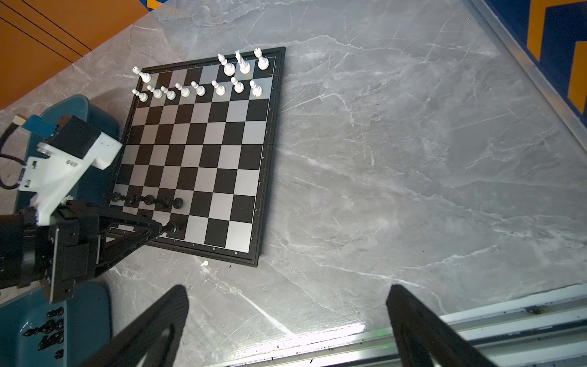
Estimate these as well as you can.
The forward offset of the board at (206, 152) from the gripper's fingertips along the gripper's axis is 25.3 cm.
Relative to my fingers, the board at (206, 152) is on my left.
